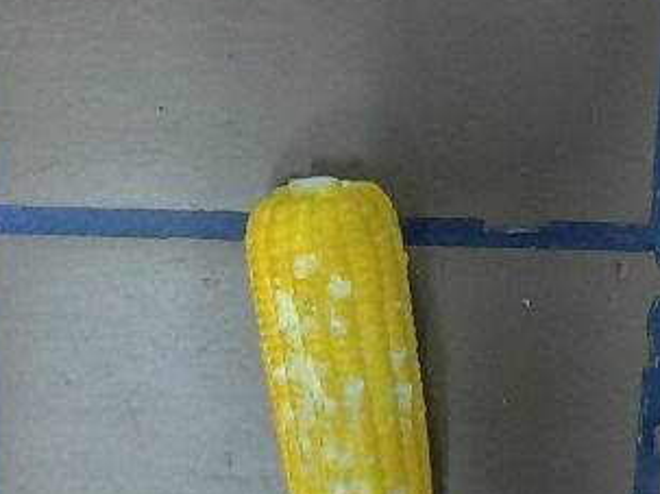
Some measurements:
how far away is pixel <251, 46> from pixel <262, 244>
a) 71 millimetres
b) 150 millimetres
a
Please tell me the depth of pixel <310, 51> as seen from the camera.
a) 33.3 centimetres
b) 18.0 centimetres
a
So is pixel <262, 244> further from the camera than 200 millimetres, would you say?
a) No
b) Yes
b
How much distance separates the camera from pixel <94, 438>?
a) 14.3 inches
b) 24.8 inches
a
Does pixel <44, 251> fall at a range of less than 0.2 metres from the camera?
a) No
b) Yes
a
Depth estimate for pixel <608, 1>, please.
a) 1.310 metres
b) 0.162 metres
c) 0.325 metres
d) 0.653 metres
c
